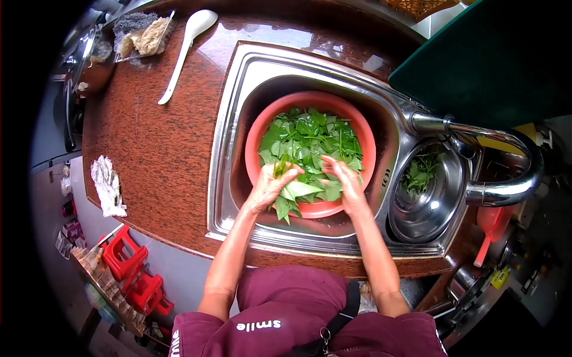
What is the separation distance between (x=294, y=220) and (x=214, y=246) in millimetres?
222

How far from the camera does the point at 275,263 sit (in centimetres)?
40.3

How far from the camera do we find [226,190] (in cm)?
37.2

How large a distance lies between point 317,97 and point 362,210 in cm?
29.2

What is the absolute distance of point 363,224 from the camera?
0.362 m

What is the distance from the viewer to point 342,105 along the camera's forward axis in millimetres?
440

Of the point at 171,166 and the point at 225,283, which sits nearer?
the point at 225,283

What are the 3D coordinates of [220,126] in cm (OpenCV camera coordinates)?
(-17.1, -10.5, 31.4)

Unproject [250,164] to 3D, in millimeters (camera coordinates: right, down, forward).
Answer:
(-148, -41, 446)

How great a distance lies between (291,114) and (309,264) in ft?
1.241

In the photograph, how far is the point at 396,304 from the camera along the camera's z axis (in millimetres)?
260

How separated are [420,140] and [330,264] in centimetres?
37.8

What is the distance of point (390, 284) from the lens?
310 mm

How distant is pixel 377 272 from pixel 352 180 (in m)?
0.205

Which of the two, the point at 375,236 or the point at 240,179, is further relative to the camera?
the point at 240,179

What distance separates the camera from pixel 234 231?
314 mm

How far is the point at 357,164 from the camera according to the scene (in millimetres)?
495

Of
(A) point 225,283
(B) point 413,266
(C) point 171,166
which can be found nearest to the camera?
(A) point 225,283

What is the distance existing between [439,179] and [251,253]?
624mm

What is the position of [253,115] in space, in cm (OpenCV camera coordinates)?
(-13.1, -15.5, 40.3)

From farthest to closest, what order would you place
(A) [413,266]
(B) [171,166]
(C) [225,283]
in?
(A) [413,266]
(B) [171,166]
(C) [225,283]

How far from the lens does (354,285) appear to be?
36.9cm

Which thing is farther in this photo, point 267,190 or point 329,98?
point 329,98
